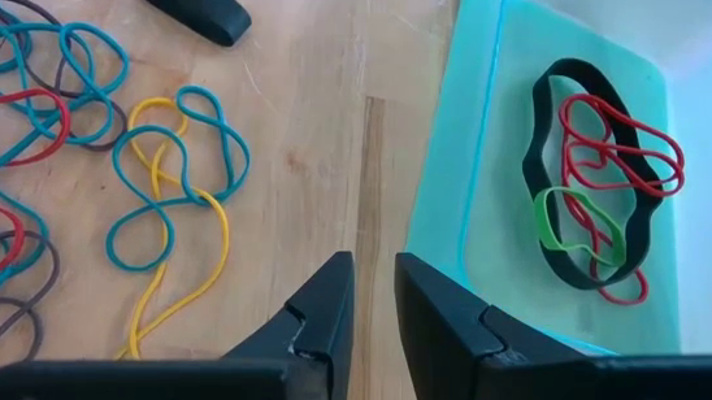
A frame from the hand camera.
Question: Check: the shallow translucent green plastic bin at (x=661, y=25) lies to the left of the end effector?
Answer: No.

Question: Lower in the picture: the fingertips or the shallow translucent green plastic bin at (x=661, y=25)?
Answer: The fingertips.

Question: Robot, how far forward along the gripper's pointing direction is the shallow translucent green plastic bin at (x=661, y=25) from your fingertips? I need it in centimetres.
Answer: Around 21.8cm.

